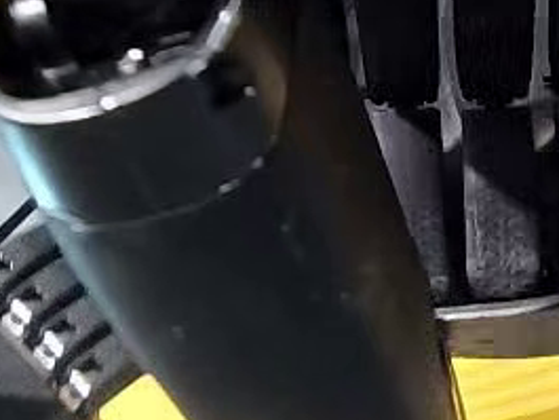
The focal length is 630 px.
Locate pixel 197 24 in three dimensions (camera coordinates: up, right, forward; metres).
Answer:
(0.018, -0.007, 0.064)

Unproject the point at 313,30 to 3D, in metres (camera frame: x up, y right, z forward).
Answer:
(0.018, 0.003, 0.064)

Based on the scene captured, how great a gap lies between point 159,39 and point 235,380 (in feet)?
0.12

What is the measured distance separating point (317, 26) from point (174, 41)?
0.54 inches

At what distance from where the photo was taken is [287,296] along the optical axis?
0.227 ft

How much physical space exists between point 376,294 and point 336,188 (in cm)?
1.4

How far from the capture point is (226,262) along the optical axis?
0.218 feet

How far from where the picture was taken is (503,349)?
100 millimetres

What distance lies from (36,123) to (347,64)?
29mm

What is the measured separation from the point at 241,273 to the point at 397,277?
0.061 ft

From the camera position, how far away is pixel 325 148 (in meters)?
0.07

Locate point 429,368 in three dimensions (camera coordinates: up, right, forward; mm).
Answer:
(-20, 19, 80)

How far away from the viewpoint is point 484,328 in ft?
0.31

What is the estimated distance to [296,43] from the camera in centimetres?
6.2

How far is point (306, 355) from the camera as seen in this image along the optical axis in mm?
74

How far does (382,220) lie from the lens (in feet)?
0.24

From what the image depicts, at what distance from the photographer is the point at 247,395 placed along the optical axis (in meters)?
0.08
